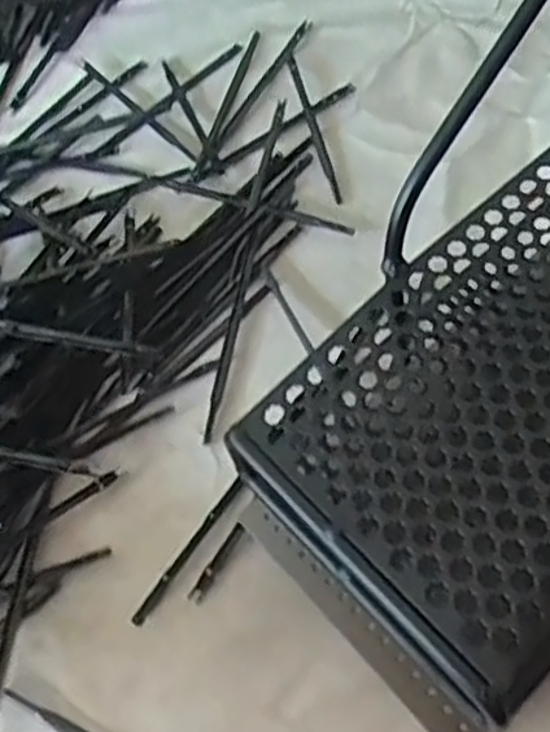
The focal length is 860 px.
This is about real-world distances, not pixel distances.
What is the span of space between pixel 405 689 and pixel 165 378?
0.197 meters

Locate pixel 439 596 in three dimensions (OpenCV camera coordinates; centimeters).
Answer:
(5.7, 8.0, 29.8)

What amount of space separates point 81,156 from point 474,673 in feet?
1.307

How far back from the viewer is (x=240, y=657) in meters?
0.382

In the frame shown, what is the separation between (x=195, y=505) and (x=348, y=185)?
0.208 metres

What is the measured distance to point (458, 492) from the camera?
1.024 feet

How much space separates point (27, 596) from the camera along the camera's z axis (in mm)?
407

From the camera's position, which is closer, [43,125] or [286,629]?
[286,629]

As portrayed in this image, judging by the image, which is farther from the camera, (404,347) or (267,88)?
(267,88)

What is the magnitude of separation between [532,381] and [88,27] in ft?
1.473

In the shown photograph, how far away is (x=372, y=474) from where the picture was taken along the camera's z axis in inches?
12.78

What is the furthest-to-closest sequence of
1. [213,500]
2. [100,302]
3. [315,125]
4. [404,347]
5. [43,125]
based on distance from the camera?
[43,125]
[315,125]
[100,302]
[213,500]
[404,347]

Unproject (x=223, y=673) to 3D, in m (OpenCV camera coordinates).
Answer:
(-0.020, 0.130, 0.381)

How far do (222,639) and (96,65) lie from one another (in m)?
0.400

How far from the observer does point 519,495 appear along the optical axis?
30.5 centimetres

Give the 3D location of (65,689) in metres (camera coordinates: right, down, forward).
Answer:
(-0.087, 0.137, 0.391)

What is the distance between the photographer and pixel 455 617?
29.4 centimetres

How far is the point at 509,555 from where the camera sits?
0.974ft

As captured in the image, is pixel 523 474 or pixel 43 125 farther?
pixel 43 125

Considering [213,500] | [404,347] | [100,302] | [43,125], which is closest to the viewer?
[404,347]

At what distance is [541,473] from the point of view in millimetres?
307

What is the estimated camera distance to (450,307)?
35.1 cm

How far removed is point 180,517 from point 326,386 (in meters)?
0.114
